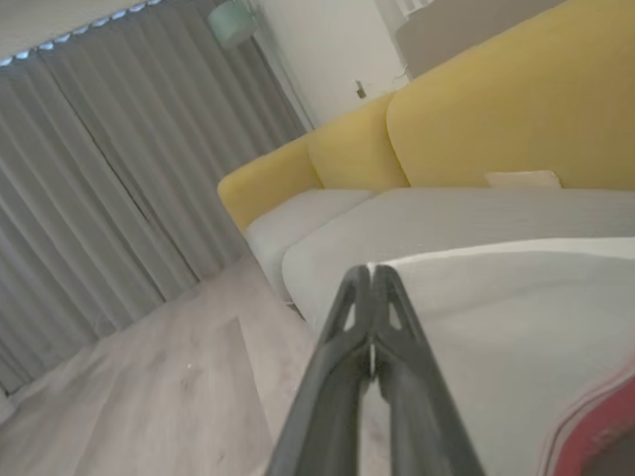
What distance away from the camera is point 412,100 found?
1287 mm

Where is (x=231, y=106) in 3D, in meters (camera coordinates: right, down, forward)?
(-0.709, -1.106, 3.494)

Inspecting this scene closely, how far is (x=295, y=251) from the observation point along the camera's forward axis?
4.533ft

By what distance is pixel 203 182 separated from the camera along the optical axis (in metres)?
3.503

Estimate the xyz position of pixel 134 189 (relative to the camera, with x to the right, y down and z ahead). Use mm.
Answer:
(-1435, -389, 3374)

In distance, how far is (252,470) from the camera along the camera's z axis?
1.047 meters

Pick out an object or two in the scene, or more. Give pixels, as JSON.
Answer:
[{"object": "white sleeve", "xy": [551, 324]}]

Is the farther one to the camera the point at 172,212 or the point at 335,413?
the point at 172,212

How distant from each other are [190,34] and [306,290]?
303.9 centimetres

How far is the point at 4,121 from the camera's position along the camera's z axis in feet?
10.151

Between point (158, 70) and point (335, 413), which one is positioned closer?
point (335, 413)

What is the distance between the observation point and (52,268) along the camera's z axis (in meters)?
3.287

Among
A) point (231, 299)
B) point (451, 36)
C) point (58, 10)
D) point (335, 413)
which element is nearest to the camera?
point (335, 413)

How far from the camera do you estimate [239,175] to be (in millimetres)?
2713

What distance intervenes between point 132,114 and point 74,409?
7.127 ft

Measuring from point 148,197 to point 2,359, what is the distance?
1639 mm

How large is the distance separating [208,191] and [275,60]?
1206 millimetres

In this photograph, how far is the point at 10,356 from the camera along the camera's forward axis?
10.748 feet
